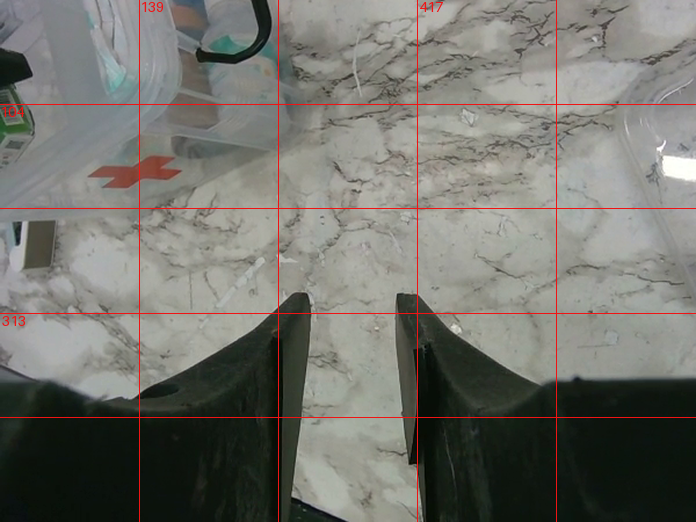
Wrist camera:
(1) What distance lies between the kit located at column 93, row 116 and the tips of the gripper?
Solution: 16.3 centimetres.
